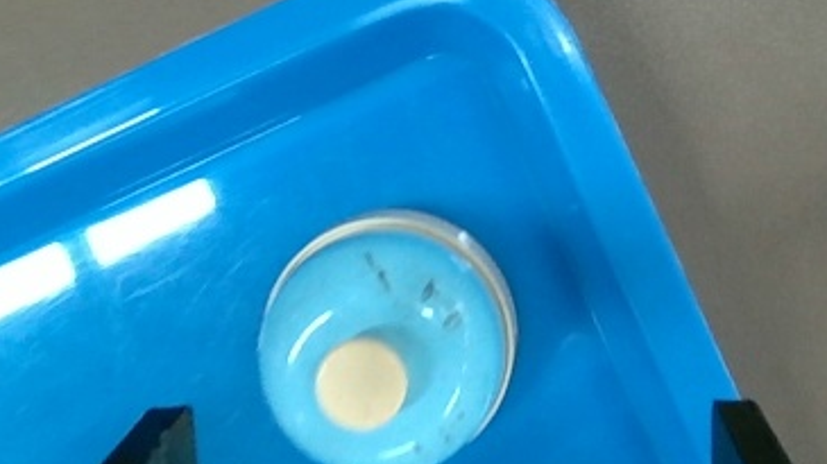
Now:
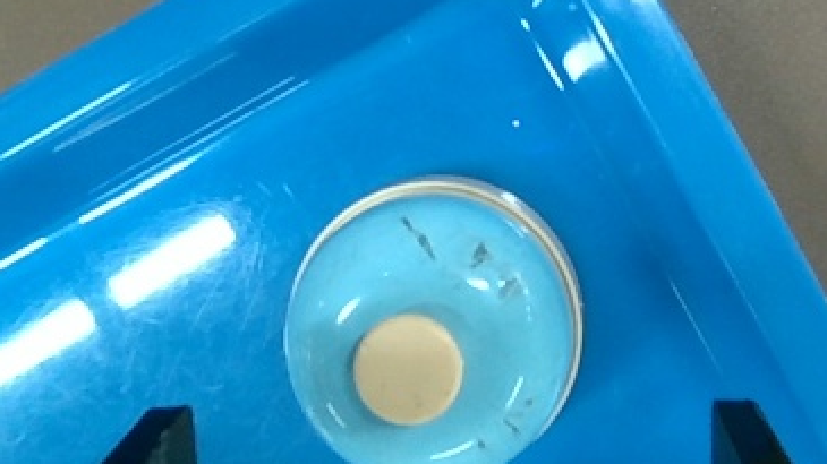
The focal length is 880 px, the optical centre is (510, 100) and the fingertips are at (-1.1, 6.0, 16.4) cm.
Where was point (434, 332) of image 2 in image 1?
[385, 353]
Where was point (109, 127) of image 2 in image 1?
[121, 153]
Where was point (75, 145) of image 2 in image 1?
[90, 166]
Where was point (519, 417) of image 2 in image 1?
[453, 427]
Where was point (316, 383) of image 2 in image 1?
[283, 390]
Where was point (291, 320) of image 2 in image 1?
[265, 332]
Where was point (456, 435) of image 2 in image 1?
[399, 439]
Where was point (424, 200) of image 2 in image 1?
[385, 237]
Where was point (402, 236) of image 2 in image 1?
[364, 270]
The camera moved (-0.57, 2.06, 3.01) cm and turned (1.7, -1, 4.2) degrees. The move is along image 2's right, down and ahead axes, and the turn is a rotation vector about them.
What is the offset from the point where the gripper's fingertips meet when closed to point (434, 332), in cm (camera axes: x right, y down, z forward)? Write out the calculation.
Match in image 1: (385, 353)
Lens distortion: small
With the camera's turn undone = (385, 353) rotated by (-1.7, 1, -4.2) degrees = (419, 389)
Disparity in y = 389 - 332 = 57 px
Pixels from centre = 389 - 100 = 289 px
Depth = (focal length * move down - pixels from centre * move ahead) / disparity = (880 * 2.06 - 289 * 3.01) / 57 = (1812.8 - 869.89) / 57 = 942.91 / 57 = 16.5 cm
Right of the camera = (x - centre x) * depth / focal length = (434 - 510) * 16.5 / 880 = -1.4 cm
Down from the camera = (y - centre y) * depth / focal length = (332 - 100) * 16.5 / 880 = 4.3 cm
Offset = (right, down, depth) - fingertips = (-1.4, 4.3, 16.5) - (-1.1, 6.0, 16.4) = (-0.3, -1.7, 0.1) cm
Between the fingers? maybe
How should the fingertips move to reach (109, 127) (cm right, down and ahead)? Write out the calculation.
Match in image 1: (121, 153)
Lens distortion: small
With the camera's turn undone = (121, 153) rotated by (-1.7, 1, -4.2) degrees = (144, 206)
Disparity in y = 206 - 127 = 79 px
Pixels from centre = 206 - 100 = 106 px
Depth = (focal length * move down - pixels from centre * move ahead) / disparity = (880 * 2.06 - 106 * 3.01) / 79 = (1812.8 - 319.06) / 79 = 1493.74 / 79 = 18.9 cm
Right of the camera = (x - centre x) * depth / focal length = (109 - 510) * 18.9 / 880 = -8.6 cm
Down from the camera = (y - centre y) * depth / focal length = (127 - 100) * 18.9 / 880 = 0.6 cm
Offset = (right, down, depth) - fingertips = (-8.6, 0.6, 18.9) - (-1.1, 6.0, 16.4) = (-7.5, -5.4, 2.5) cm
Between the fingers? no
